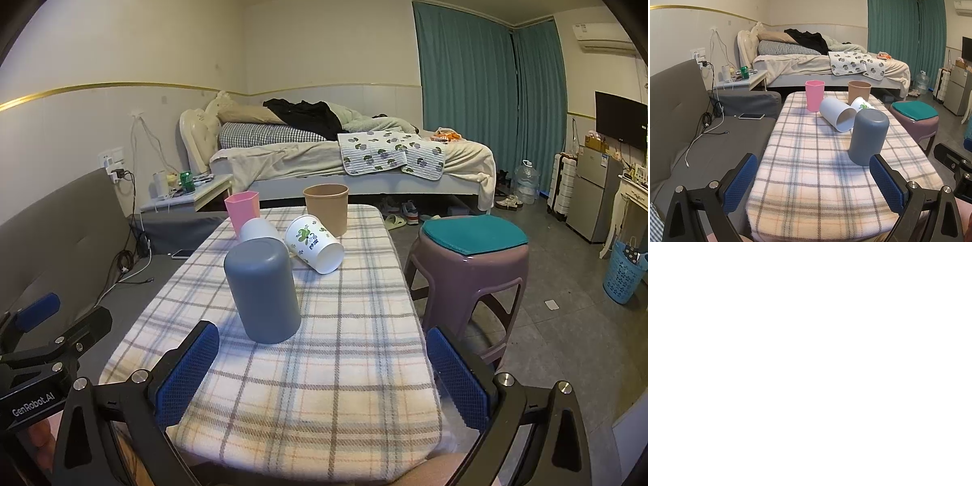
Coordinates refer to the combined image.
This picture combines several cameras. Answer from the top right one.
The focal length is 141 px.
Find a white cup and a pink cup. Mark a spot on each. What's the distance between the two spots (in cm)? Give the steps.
White cup: at (836, 115), depth ≈ 34.1 cm
Pink cup: at (814, 95), depth ≈ 44.4 cm
Offset across the image ≈ 8.2 cm
Depth offset = 44.4 - 34.1 = 10.3 cm
Straight-line distance = sqrt(offset across the image^2 + depth offset^2) = sqrt(8.2^2 + 10.3^2) = 13.2 cm
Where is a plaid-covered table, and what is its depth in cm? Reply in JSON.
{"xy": [818, 176], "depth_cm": 24.4}
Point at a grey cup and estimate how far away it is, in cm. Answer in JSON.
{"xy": [868, 137], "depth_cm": 23.2}
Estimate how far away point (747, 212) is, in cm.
16.7
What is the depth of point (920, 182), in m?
0.198
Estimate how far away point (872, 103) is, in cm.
53.2
